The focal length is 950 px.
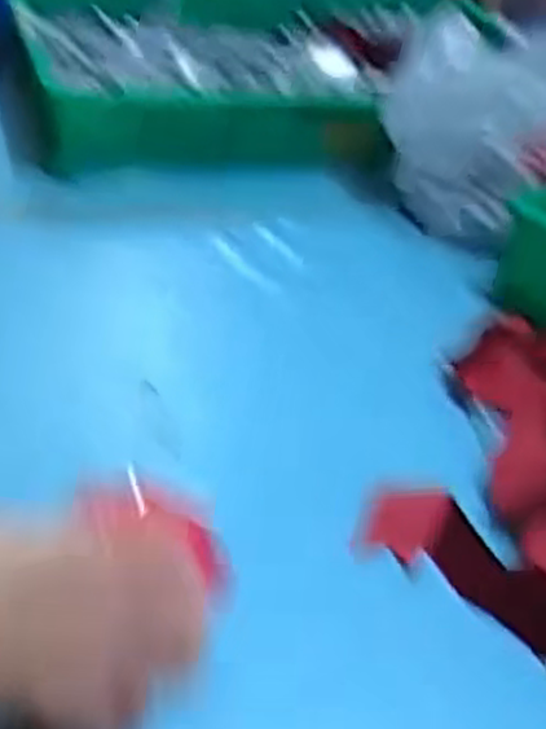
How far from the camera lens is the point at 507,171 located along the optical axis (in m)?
0.808

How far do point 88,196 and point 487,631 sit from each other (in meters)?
0.525

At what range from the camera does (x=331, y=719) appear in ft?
1.478

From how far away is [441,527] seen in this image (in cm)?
55.1

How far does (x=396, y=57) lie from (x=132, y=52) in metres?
0.303

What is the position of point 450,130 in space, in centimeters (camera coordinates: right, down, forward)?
(15.0, -19.4, 87.0)

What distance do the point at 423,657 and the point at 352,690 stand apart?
4.6 cm

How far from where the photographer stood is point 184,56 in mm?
1093

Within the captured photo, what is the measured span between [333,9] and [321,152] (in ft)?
1.077

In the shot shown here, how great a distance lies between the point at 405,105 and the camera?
91.1 cm

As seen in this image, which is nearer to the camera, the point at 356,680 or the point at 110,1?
the point at 356,680

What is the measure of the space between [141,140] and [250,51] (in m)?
0.277

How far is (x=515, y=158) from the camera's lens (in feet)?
2.626

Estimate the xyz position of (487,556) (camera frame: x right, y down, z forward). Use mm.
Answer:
(122, 110, 541)

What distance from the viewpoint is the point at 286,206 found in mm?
883

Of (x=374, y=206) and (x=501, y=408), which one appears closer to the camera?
(x=501, y=408)

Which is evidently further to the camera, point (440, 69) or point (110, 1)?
point (110, 1)

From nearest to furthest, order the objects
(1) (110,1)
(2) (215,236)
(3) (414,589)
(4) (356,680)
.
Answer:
1. (4) (356,680)
2. (3) (414,589)
3. (2) (215,236)
4. (1) (110,1)

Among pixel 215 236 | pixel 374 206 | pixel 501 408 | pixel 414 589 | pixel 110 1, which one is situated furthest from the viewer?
pixel 110 1

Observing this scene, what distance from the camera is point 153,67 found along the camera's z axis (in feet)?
3.543

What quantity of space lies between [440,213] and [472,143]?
0.195 feet

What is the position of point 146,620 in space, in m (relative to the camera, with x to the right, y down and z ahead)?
(-0.043, 0.088, 0.317)

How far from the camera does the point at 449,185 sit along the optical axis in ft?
2.769
